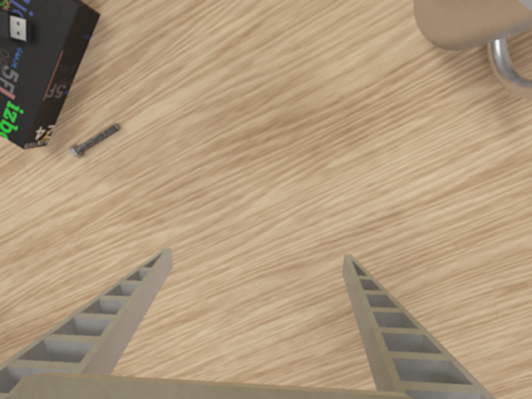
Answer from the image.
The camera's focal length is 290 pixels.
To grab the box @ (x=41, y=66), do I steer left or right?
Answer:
left
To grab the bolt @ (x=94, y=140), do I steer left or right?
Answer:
left
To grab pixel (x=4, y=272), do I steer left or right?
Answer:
left
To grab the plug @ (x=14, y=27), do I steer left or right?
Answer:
left
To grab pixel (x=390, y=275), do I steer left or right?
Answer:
right
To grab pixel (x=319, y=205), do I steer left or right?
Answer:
right
